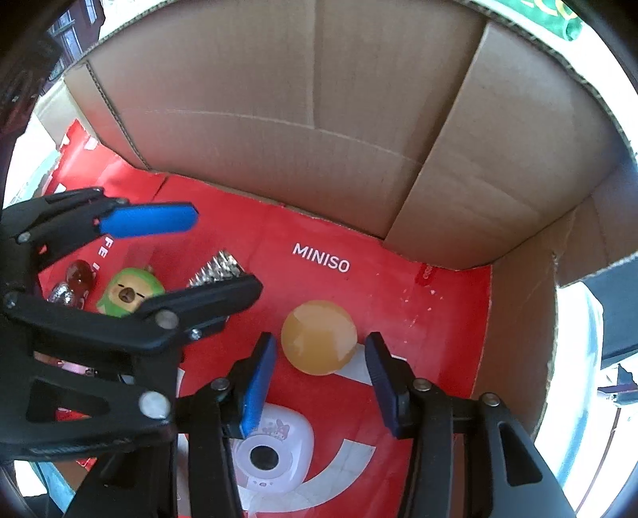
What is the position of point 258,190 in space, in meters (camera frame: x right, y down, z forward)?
(-0.040, -0.056, 0.148)

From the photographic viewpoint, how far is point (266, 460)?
0.285ft

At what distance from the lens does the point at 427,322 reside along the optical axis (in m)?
0.133

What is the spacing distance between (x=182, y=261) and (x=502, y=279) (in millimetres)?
190

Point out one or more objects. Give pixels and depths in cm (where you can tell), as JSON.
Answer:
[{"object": "silver bead", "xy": [62, 295]}, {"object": "red MINISO floor", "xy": [419, 318], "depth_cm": 13.4}, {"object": "cylinder", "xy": [217, 269], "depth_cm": 11.0}, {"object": "orange ball", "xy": [318, 337], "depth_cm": 11.2}, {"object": "dark red bead", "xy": [80, 271]}]

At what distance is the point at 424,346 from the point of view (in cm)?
12.9

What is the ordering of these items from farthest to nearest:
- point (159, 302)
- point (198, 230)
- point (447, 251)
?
point (198, 230), point (447, 251), point (159, 302)

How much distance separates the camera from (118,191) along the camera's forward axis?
0.511 ft

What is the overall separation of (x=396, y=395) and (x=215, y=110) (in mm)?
144

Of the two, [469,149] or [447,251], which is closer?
[469,149]

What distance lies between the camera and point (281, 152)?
0.356ft

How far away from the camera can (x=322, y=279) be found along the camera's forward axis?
0.463ft

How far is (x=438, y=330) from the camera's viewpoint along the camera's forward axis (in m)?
0.130

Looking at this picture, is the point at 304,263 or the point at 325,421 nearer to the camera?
the point at 325,421

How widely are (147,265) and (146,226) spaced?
4.4 centimetres

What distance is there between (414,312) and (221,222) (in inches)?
5.24

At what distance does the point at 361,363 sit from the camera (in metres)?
0.128

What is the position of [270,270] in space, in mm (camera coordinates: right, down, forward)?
(-29, -4, 142)
